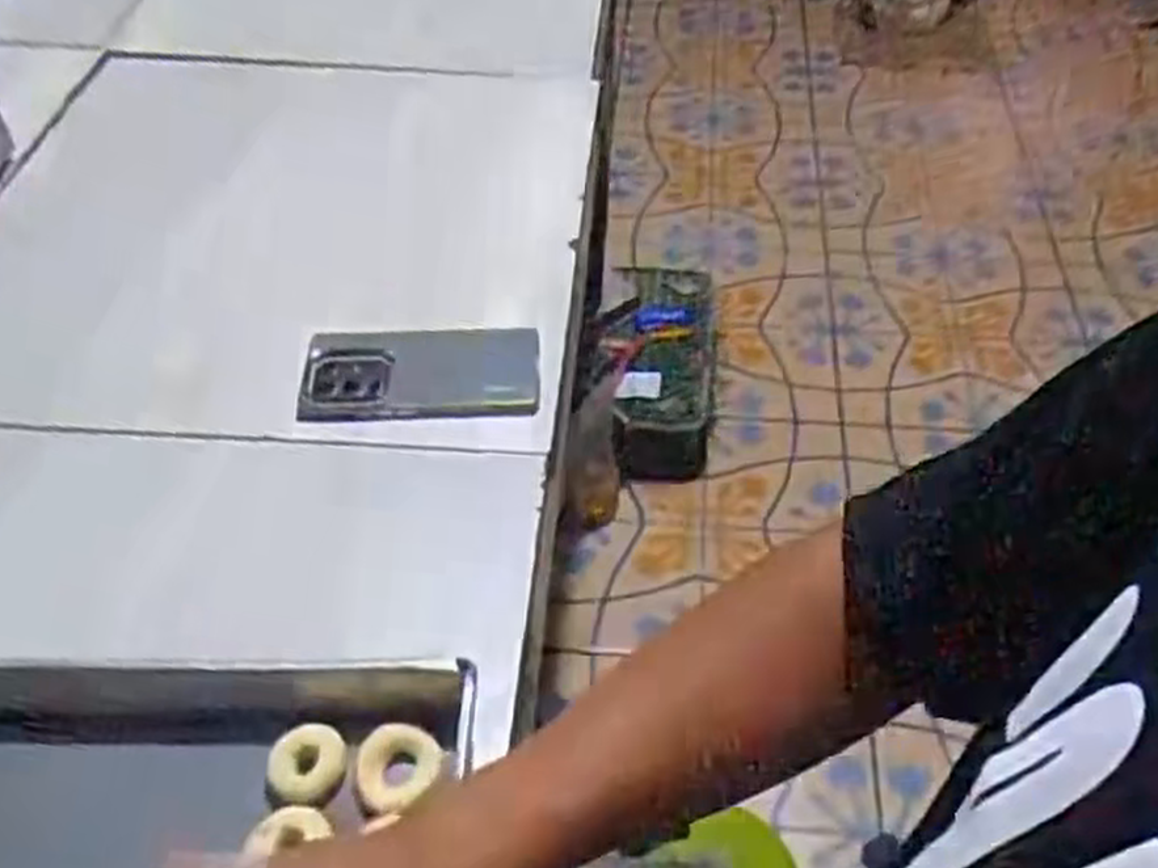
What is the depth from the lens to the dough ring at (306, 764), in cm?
51.9
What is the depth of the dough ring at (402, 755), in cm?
53.0
